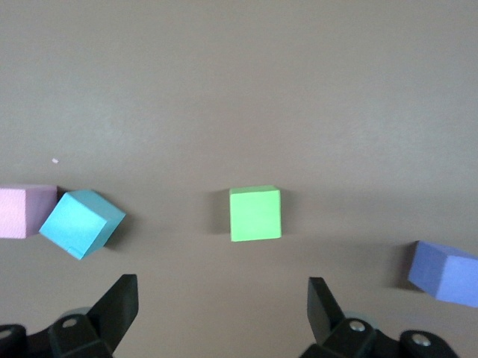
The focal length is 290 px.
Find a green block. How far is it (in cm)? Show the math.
Location: (255, 204)
Edge pixels: (230, 214), (280, 212)
Size in the image = √((280 − 230)² + (214 − 212)²) = 50 px
Physical size ≈ 6.0 cm
Depth = focal length × physical size ÷ size in the image = 290 × 6.0 ÷ 50 = 34.8 cm
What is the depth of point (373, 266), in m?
0.422
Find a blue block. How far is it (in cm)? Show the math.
Location: (84, 219)
Edge pixels: (63, 248), (100, 196)
Size in the image = √((100 − 63)² + (248 − 196)²) = 64 px
Physical size ≈ 7.9 cm
Depth = focal length × physical size ÷ size in the image = 290 × 7.9 ÷ 64 = 35.8 cm
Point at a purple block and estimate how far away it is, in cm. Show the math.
Location: (27, 205)
Edge pixels: (28, 185), (28, 236)
Size in the image = 236 − 185 = 51 px
Physical size ≈ 6.2 cm
Depth = focal length × physical size ÷ size in the image = 290 × 6.2 ÷ 51 = 35.3 cm
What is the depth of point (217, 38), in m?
0.387
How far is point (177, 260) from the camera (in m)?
0.411
